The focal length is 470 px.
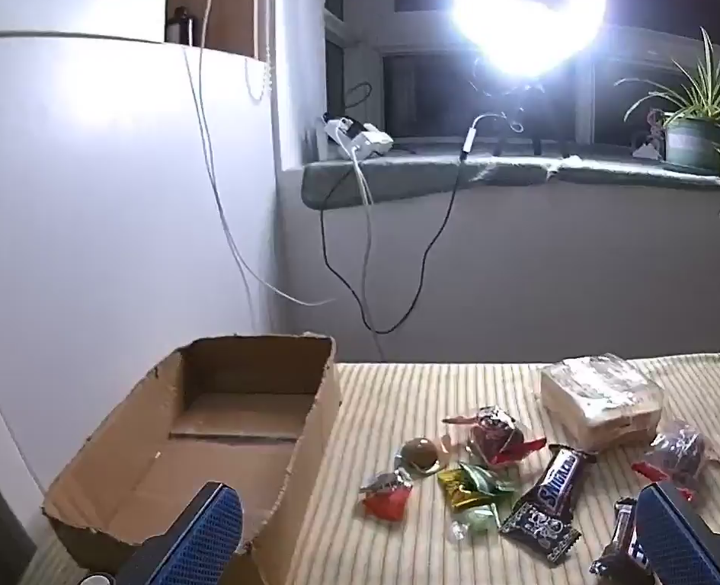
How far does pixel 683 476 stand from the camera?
0.265 m

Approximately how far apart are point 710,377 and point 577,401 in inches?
8.01

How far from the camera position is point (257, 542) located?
21.6 cm

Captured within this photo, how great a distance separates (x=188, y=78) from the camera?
531mm

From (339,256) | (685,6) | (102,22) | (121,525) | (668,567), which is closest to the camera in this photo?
(668,567)

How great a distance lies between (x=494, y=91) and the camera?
1.429 meters

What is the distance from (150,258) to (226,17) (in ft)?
1.656

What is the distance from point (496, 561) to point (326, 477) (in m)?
0.152

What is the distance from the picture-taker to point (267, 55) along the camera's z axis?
742 mm

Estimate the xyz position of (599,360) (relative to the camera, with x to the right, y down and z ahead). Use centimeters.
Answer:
(22.9, 6.3, 40.8)

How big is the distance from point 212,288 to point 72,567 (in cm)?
42.1

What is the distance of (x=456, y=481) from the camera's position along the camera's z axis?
32.2 cm

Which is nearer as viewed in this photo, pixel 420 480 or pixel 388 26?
pixel 420 480

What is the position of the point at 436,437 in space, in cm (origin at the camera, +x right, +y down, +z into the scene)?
(6.4, 12.3, 38.2)

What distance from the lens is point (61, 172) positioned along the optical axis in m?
0.349

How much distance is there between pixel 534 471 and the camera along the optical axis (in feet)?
1.071

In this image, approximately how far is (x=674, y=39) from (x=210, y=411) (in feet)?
5.497

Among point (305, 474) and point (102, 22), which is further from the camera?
point (102, 22)

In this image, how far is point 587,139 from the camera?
1.334 metres

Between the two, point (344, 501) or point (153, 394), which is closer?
point (344, 501)

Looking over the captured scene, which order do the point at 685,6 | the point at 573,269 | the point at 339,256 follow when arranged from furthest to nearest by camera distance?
1. the point at 685,6
2. the point at 339,256
3. the point at 573,269

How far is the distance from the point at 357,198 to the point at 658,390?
57.8 cm

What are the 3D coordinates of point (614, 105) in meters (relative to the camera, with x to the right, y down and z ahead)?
(0.788, -0.637, 1.279)
